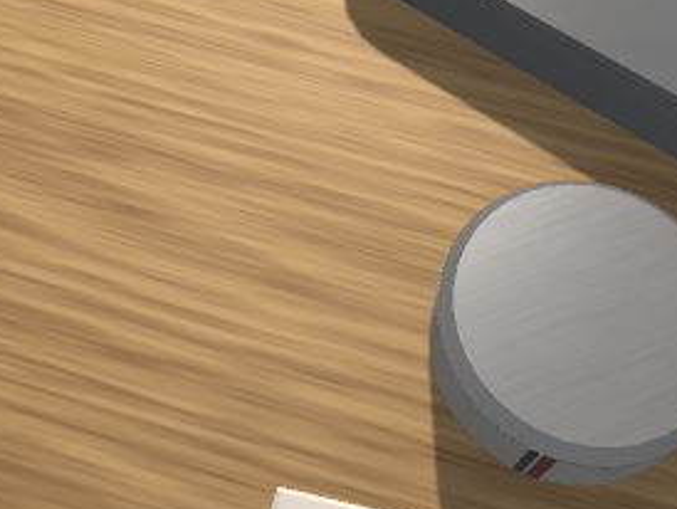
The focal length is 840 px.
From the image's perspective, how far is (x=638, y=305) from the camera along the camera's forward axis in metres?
0.229

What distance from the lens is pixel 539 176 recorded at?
0.941ft

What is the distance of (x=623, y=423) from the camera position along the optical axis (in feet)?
0.707

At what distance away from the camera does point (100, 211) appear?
28.2 centimetres

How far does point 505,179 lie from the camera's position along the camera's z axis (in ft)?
0.940

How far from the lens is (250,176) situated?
0.287 metres

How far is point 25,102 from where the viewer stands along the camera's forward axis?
30.0cm

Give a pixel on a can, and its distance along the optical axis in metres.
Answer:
[579,332], 0.226 metres
